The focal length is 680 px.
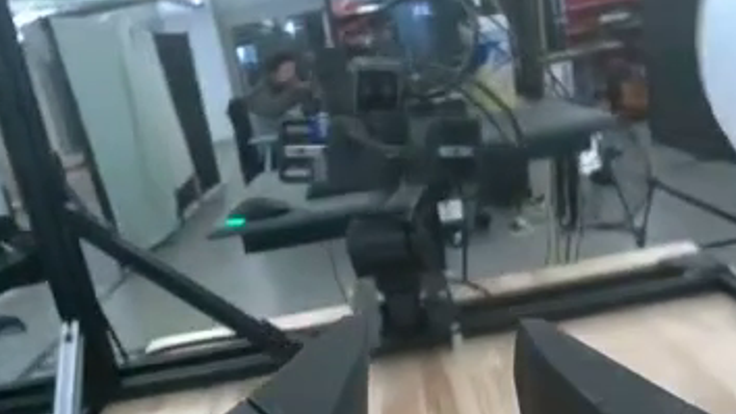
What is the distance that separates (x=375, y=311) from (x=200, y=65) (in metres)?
4.237

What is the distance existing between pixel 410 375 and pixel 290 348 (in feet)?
0.555

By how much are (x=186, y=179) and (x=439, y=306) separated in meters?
4.411

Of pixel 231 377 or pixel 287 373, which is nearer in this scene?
pixel 287 373

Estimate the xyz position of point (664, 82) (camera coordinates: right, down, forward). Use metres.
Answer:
(1.746, -0.734, 3.958)

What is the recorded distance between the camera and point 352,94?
2.034ft

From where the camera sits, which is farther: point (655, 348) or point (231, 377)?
point (231, 377)

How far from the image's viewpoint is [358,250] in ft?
2.464

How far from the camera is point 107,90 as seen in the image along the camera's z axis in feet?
14.594

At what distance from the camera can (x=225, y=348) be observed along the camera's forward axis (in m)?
0.866

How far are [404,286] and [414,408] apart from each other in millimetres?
164

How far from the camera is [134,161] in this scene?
4.597m

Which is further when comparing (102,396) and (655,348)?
(102,396)

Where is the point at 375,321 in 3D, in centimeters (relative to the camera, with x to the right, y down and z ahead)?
(0.9, 13.6, 79.9)

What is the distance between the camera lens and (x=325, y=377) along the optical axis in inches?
3.17

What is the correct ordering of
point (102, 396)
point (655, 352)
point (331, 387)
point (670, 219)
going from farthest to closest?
1. point (670, 219)
2. point (102, 396)
3. point (655, 352)
4. point (331, 387)

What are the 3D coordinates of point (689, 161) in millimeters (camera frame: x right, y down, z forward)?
(1912, -271, 3980)

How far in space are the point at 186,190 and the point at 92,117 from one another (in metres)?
0.860

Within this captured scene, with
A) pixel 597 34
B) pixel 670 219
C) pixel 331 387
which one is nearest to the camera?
pixel 331 387

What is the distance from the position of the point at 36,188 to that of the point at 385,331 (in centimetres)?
42.7

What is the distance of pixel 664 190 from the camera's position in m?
3.950

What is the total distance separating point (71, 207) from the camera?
0.779m

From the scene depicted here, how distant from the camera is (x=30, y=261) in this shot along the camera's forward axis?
0.811 m
